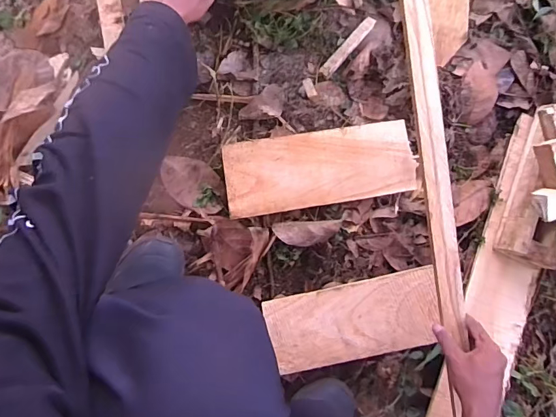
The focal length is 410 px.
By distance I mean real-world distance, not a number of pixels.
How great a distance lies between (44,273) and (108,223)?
5.4 centimetres

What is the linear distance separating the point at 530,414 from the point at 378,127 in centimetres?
55.2

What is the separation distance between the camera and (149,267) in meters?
0.58

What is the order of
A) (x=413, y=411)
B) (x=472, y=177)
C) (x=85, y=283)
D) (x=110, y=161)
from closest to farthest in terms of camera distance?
1. (x=85, y=283)
2. (x=110, y=161)
3. (x=413, y=411)
4. (x=472, y=177)

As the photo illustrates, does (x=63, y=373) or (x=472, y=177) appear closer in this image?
(x=63, y=373)

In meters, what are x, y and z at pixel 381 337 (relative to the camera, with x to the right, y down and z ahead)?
(0.166, 0.208, 0.655)

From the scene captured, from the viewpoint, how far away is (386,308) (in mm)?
656

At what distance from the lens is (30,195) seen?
284 mm

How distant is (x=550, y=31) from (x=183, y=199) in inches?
26.88

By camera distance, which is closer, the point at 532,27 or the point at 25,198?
the point at 25,198

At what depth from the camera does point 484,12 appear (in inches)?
27.80

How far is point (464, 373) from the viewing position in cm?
53.6

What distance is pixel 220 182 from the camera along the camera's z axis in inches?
25.96

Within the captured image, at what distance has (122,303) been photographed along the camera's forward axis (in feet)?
0.80

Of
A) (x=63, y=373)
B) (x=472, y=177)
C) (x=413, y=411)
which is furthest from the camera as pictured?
(x=472, y=177)

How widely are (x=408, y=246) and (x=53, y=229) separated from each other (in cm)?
56.7

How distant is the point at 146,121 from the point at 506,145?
61.4 cm

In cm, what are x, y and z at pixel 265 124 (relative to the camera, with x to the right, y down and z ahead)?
(-2.1, -13.6, 66.3)

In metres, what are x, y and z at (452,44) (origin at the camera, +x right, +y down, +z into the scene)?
(0.294, -0.276, 0.686)

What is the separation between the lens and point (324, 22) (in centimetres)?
66.6

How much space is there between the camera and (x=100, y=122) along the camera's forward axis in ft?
1.13

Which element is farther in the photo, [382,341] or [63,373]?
[382,341]

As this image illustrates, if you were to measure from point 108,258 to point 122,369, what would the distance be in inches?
3.53
